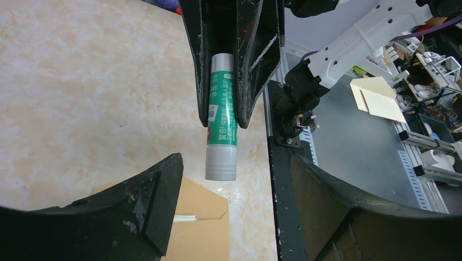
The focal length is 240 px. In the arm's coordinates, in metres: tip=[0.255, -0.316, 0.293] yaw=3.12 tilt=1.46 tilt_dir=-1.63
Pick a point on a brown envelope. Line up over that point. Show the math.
Brown envelope: at (199, 237)
Where the gripper would land: (234, 161)
Offset right in the picture ≈ 0.046 m (as if seen from straight overhead; perspective puts the point's pixel left of the landing spot)
Offset up in the picture ≈ -0.002 m
Picture right, in the arm's axes = (cos(yaw), sin(yaw)) = (cos(3.12), sin(3.12)) = (-1.000, 0.022)
Picture up, in the arm's axes = (-sin(yaw), cos(yaw)) = (-0.022, -1.000)
Move = offset right × picture right + offset up × picture up = 0.046 × (-1.000, 0.022) + (-0.002) × (-0.022, -1.000) = (-0.046, 0.003) m
New position = tip + move = (0.255, -0.316) + (-0.046, 0.003) = (0.209, -0.313) m
Length of the move = √((-0.046)² + 0.003²) = 0.046 m
Lined up to begin with (within 0.02 m)? 0.046 ≥ 0.02, so no
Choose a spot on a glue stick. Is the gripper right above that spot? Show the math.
Glue stick: at (222, 129)
Where the gripper would land: (234, 161)
Offset right in the picture ≈ -0.012 m
Offset up in the picture ≈ 0.015 m
Picture right, in the arm's axes = (cos(yaw), sin(yaw)) = (cos(3.12), sin(3.12)) = (-1.000, 0.022)
Picture up, in the arm's axes = (-sin(yaw), cos(yaw)) = (-0.022, -1.000)
Move = offset right × picture right + offset up × picture up = -0.012 × (-1.000, 0.022) + 0.015 × (-0.022, -1.000) = (0.012, -0.015) m
New position = tip + move = (0.255, -0.316) + (0.012, -0.015) = (0.267, -0.331) m
Length of the move = √(0.012² + (-0.015)²) = 0.019 m
Lined up (within 0.02 m)? 0.019 < 0.02, so yes
